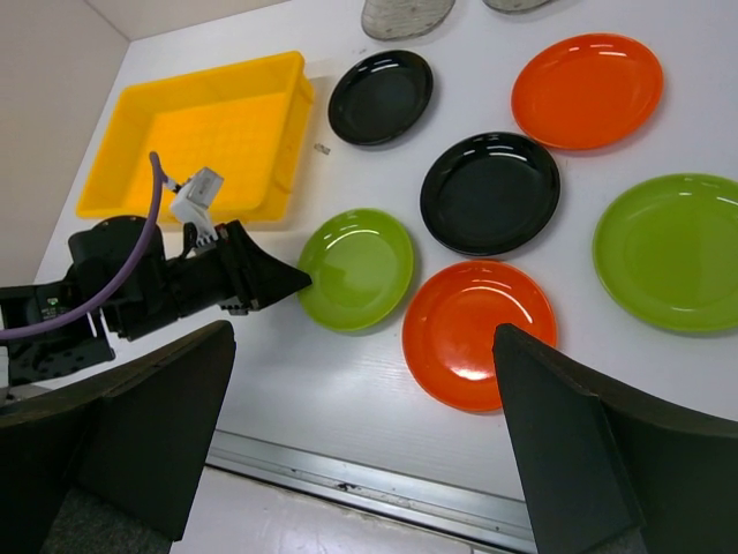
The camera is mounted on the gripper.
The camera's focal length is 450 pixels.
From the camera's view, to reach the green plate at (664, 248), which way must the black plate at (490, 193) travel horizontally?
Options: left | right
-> right
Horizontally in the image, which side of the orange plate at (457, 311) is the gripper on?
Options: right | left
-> left
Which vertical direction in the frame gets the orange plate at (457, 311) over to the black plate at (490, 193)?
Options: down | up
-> up
